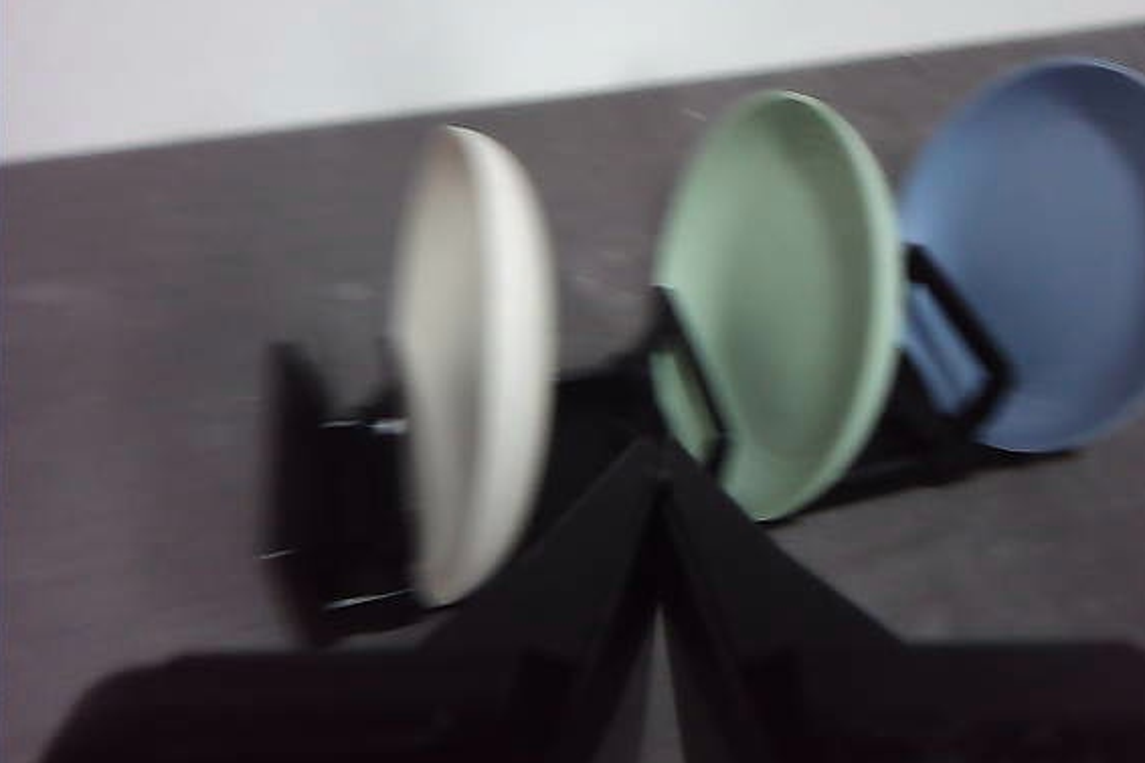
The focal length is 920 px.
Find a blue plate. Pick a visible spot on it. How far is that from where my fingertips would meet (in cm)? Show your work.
Where the fingertips would meet: at (663, 505), depth: about 12.3 cm
Blue plate: at (1067, 197), depth: about 49.0 cm
Forward = object depth - fingertip depth = 49.0 - 12.3 = 36.7 cm
Right of the fingertips: about 21.7 cm
Down from the fingertips: about -7.6 cm
Straight-line distance = sqrt(forward^2 + right^2 + down^2) = sqrt(36.7^2 + 21.7^2 + (-7.6)^2) = 43.3 cm
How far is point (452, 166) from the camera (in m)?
0.408
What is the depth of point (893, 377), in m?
0.523
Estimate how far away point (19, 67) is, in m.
0.630
